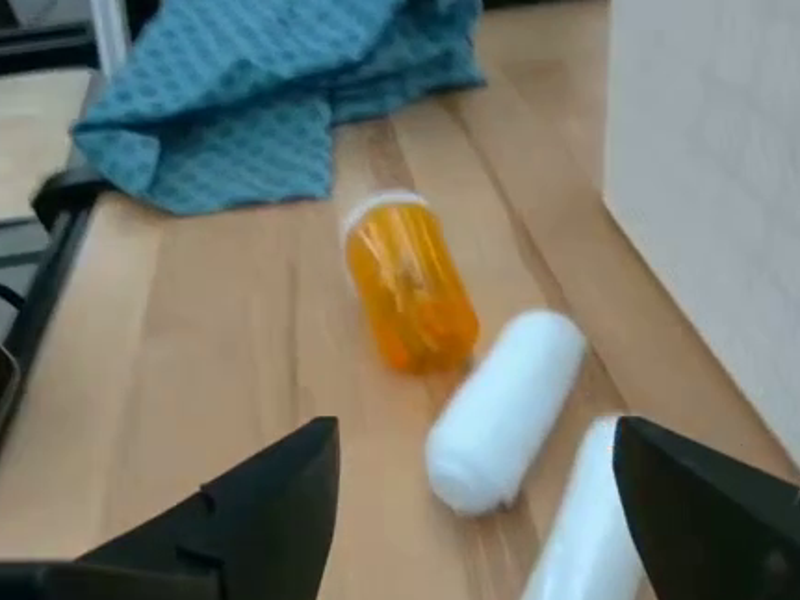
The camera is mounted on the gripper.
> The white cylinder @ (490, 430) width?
~3.2 cm
